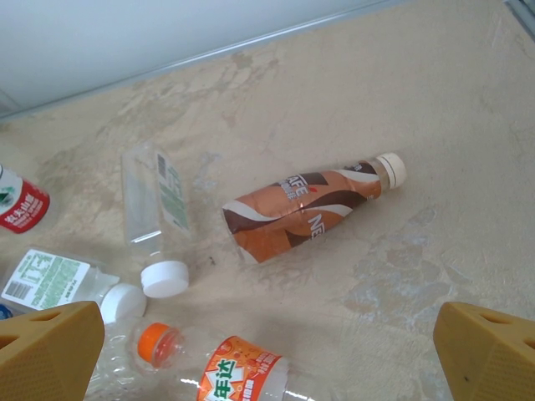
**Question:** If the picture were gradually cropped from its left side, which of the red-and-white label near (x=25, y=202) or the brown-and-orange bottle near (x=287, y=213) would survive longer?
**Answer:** the brown-and-orange bottle

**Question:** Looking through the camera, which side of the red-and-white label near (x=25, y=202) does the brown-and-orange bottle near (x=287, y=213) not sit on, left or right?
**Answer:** left

